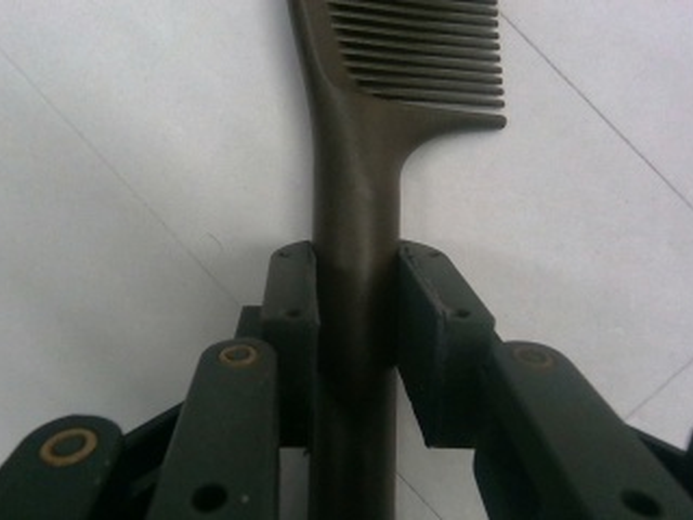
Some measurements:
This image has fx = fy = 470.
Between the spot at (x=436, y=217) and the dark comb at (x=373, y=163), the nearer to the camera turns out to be the dark comb at (x=373, y=163).
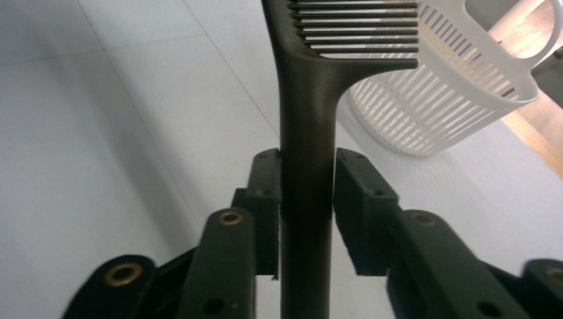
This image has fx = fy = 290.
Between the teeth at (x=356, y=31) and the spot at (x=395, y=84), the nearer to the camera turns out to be the teeth at (x=356, y=31).
